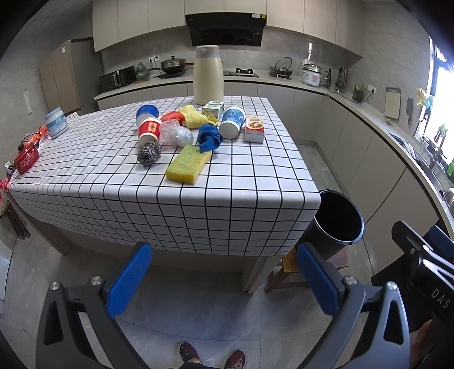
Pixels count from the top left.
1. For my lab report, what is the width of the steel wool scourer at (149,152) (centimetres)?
approx. 6.1 centimetres
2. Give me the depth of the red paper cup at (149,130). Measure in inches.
approx. 15.4 inches
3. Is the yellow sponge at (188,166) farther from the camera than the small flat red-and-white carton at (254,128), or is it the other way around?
the small flat red-and-white carton
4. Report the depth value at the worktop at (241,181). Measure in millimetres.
approx. 331 millimetres
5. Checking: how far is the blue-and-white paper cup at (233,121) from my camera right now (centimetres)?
approx. 41.2 centimetres
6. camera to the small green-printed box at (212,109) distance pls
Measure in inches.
approx. 19.3 inches
